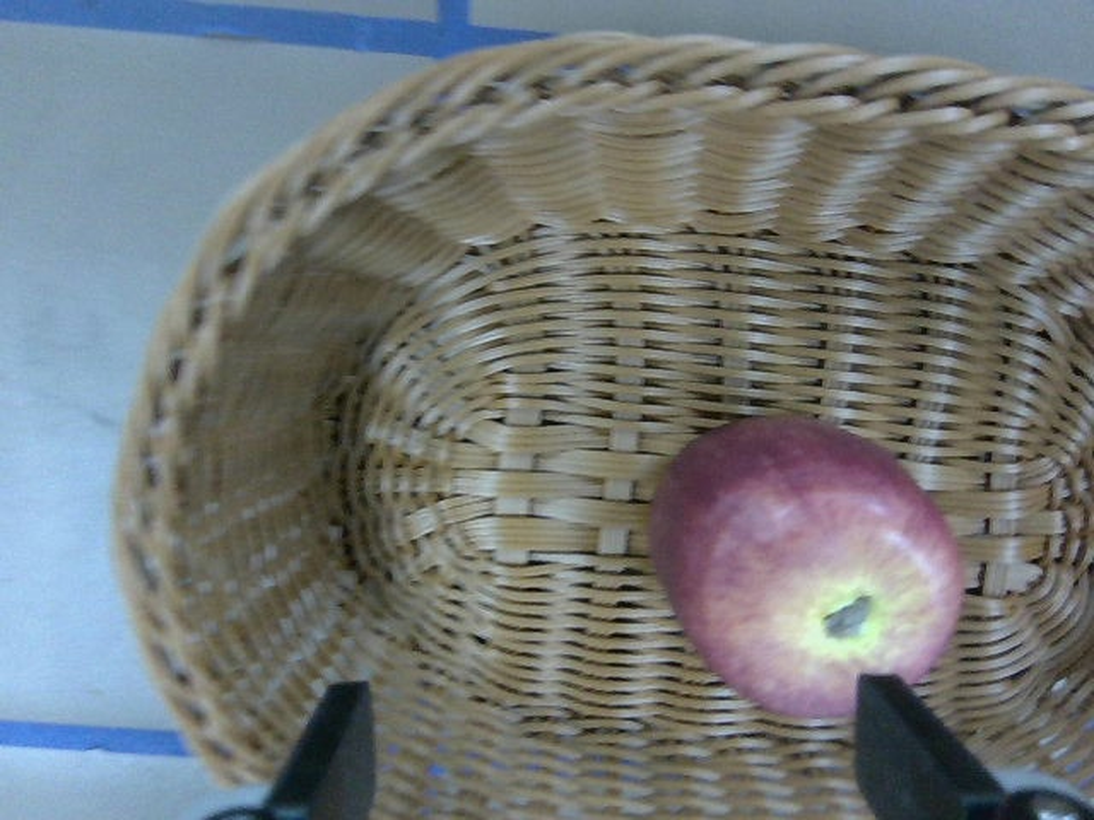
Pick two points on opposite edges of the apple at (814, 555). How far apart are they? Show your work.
True size ≈ 6.6 cm
Edge pixels: (680, 619), (930, 500)
Size in the image = √((930 − 680)² + (619 − 500)²) = 277 px
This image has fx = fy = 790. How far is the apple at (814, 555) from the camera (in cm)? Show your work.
Depth = focal length × true size ÷ size in the image = 790 × 6.6 ÷ 277 = 18.8 cm
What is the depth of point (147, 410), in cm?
18.0
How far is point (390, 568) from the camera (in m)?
0.250
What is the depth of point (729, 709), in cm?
26.4
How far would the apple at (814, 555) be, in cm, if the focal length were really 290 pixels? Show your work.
Depth = focal length × true size ÷ size in the image = 290 × 6.6 ÷ 277 = 6.9 cm
